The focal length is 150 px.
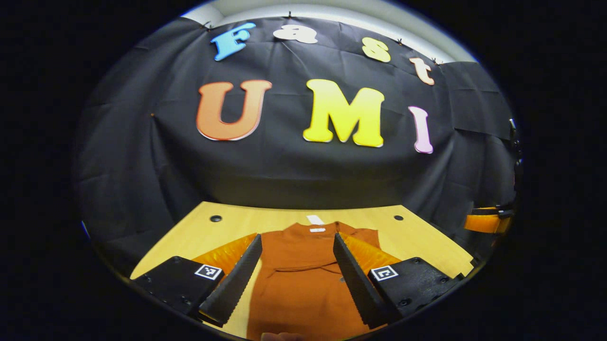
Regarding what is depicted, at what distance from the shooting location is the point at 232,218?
0.541 m

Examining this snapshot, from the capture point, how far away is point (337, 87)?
0.512m

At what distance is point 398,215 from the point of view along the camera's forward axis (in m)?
0.594

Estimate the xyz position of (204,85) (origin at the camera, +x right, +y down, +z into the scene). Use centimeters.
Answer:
(-43.0, -43.8, 44.8)

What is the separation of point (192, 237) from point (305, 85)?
0.758m

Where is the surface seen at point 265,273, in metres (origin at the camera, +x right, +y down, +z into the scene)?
(-0.084, 0.257, 0.264)

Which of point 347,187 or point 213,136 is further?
point 347,187

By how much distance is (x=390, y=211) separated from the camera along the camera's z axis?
25.04 inches

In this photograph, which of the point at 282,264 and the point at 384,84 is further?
the point at 384,84

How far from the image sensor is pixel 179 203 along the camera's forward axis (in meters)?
0.561

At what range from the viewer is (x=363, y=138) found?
0.561 m

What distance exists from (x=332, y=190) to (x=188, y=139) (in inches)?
25.98

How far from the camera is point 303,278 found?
258 millimetres

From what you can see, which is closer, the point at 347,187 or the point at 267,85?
the point at 267,85

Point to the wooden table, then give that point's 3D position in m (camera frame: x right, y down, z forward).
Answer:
(199, 232), at (-0.362, 0.237, 0.407)

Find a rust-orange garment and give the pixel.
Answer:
[303,279]

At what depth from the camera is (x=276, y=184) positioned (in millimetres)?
595

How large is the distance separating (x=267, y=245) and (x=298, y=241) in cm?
9.5

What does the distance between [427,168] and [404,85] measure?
537 mm
